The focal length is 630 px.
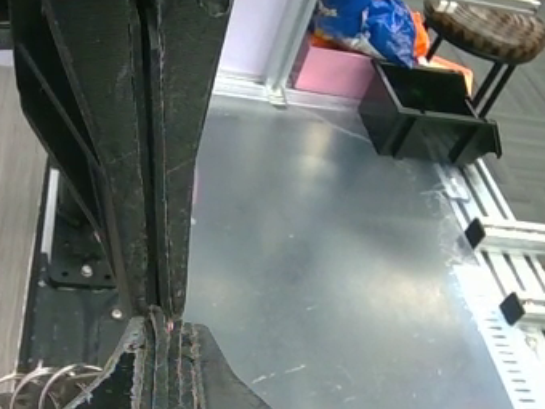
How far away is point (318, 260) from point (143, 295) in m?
0.551

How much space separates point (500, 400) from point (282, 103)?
1.540 feet

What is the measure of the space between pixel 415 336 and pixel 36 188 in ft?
1.392

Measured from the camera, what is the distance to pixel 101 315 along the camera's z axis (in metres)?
0.556

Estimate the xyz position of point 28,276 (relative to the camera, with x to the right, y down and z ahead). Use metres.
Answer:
(-0.229, 0.067, 0.563)

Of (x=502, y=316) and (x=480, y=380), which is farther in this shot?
(x=502, y=316)

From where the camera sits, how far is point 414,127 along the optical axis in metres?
0.839

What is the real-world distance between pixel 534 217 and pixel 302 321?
1.997m

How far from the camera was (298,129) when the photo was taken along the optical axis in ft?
2.834

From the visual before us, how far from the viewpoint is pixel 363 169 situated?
841 millimetres

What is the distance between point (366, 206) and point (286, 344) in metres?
0.251

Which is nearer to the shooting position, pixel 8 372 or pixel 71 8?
pixel 71 8

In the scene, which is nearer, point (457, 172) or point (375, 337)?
point (375, 337)

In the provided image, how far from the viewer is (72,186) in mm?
171

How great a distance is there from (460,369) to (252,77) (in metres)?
0.483

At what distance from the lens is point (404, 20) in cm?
89.2

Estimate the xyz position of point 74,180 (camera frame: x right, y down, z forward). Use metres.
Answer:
(-0.055, -0.007, 0.169)

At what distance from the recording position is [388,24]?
34.63 inches

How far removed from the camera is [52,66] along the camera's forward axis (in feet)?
0.503

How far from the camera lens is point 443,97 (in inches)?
37.00

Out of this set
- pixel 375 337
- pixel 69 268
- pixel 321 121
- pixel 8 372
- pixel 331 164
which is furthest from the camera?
pixel 321 121

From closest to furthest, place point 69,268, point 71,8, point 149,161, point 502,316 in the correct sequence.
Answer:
1. point 71,8
2. point 149,161
3. point 69,268
4. point 502,316

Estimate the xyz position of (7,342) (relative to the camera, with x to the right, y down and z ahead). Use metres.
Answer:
(-0.227, 0.117, 0.507)
